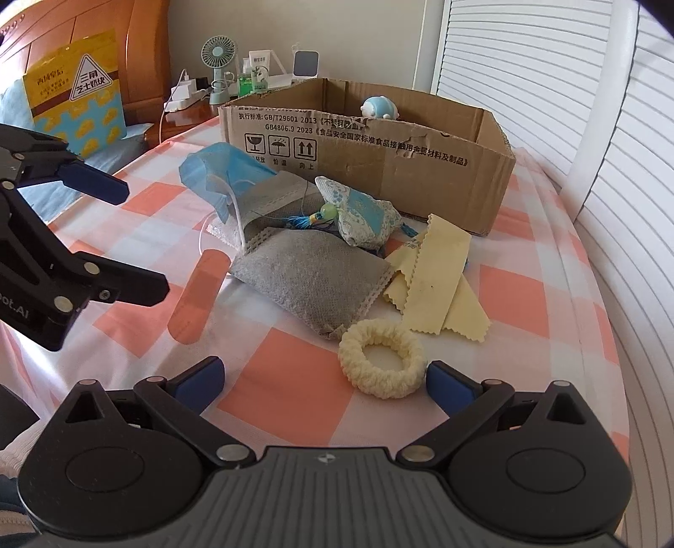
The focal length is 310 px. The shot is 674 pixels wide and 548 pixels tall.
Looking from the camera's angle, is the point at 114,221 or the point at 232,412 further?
the point at 114,221

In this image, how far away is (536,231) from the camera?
10.09 inches

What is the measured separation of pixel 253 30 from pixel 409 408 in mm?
1113

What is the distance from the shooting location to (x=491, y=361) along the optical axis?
0.16m

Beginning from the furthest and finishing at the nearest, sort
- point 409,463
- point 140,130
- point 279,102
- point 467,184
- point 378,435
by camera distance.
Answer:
1. point 140,130
2. point 279,102
3. point 467,184
4. point 378,435
5. point 409,463

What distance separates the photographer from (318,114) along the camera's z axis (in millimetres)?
217

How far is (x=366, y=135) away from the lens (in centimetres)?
21.7

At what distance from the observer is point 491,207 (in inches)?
8.54

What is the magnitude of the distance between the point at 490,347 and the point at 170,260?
0.22 meters

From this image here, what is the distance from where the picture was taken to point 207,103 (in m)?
0.75

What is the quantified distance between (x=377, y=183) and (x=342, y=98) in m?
0.27

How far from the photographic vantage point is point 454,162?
206mm

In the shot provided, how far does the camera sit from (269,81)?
2.608 feet

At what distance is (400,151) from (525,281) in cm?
13.8

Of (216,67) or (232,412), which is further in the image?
(216,67)

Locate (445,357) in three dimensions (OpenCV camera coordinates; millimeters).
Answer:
(65, 37, 161)

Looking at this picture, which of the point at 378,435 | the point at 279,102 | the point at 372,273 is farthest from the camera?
the point at 279,102

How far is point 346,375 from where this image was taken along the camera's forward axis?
149 mm

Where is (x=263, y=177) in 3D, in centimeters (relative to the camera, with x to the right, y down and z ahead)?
(-5.2, -9.2, 24.4)

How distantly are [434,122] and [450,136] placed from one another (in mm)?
250

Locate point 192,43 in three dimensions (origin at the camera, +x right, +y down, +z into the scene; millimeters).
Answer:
(-452, -827, 737)

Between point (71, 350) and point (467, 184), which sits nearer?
point (71, 350)

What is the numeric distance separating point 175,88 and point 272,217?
743 mm
